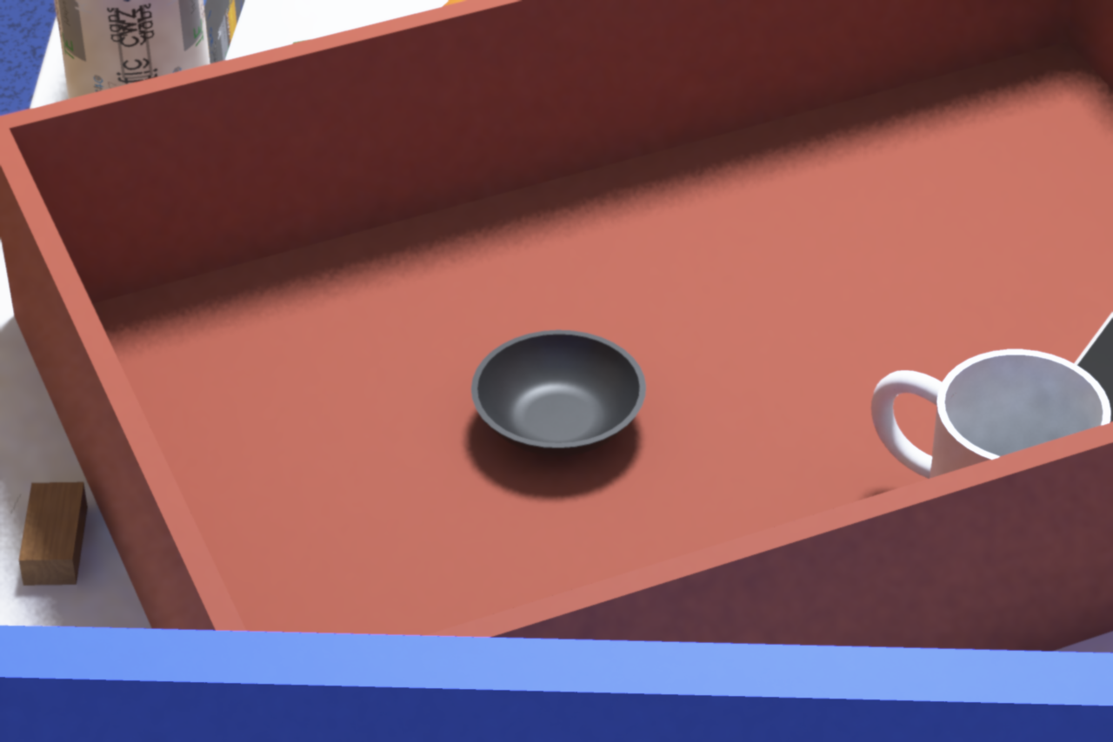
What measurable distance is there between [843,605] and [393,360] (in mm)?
313

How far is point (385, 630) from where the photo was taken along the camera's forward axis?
1.327 metres

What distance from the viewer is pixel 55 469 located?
1.410 metres

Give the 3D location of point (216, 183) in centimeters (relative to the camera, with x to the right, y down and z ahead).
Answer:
(-16.6, -9.2, 147.7)

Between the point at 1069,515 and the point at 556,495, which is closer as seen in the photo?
the point at 1069,515

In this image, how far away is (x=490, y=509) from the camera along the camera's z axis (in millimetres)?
1383

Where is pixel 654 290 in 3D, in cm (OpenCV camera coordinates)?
(4.8, -4.0, 149.7)

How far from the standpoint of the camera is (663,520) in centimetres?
137.7

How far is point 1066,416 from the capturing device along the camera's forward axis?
1.352m

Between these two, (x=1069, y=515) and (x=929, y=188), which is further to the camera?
(x=929, y=188)

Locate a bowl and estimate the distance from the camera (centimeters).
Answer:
(558, 391), 143.7 centimeters

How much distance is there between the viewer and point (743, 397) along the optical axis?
56.62 inches

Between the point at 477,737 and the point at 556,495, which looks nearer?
the point at 477,737

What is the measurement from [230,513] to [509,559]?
0.433 feet

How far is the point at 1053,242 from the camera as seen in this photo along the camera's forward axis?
152.2cm

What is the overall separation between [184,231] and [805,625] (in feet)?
1.369

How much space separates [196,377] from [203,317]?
0.044m

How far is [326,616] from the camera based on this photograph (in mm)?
1334
